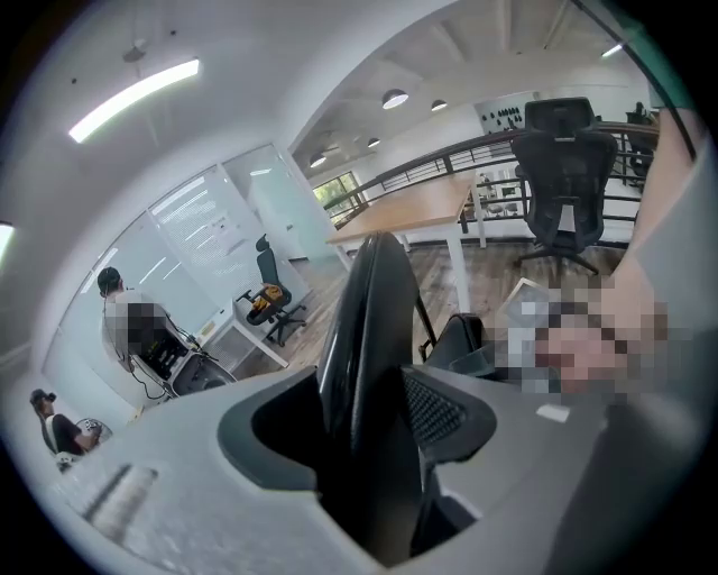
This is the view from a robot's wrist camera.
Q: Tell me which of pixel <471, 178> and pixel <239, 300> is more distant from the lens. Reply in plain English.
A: Between pixel <471, 178> and pixel <239, 300>, the greater distance from the camera belongs to pixel <239, 300>.
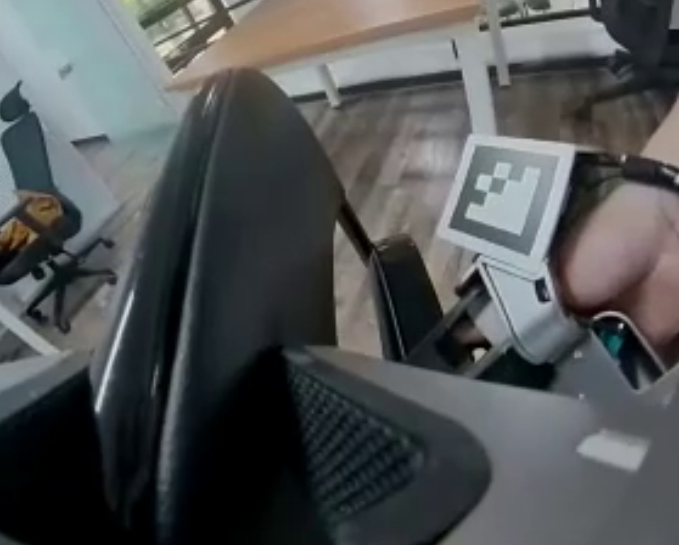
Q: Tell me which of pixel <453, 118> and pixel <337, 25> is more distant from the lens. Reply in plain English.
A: Between pixel <453, 118> and pixel <337, 25>, the greater distance from the camera belongs to pixel <453, 118>.
